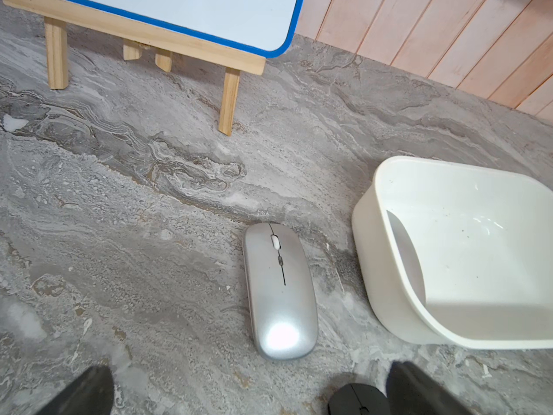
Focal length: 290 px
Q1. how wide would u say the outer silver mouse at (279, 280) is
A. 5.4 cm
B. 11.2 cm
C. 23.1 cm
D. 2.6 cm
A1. A

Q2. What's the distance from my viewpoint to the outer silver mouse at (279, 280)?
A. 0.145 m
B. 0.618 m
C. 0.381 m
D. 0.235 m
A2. D

